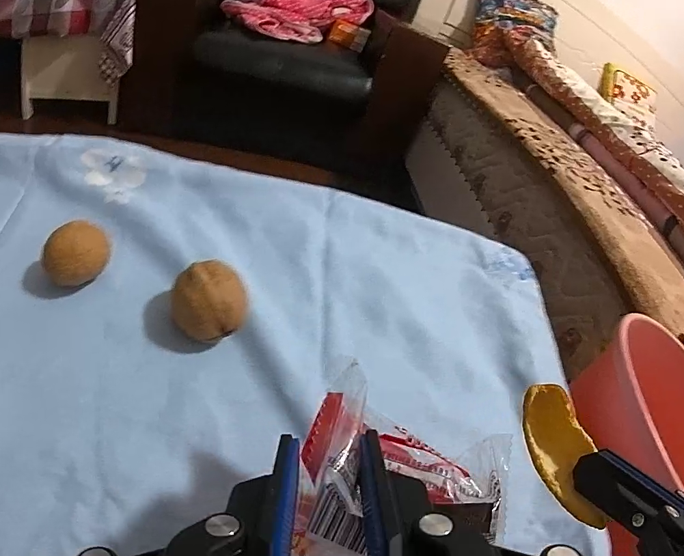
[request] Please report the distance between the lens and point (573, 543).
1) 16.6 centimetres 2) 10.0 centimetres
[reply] 1)
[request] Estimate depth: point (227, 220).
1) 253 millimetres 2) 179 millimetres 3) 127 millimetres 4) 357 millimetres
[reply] 1)
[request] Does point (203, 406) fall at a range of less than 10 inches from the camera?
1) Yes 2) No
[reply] 1)
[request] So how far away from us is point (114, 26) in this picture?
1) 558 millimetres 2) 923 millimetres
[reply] 2)
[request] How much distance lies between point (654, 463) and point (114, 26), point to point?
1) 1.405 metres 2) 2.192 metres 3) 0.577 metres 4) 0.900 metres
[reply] 1)
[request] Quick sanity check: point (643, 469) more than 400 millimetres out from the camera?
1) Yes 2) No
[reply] 2)
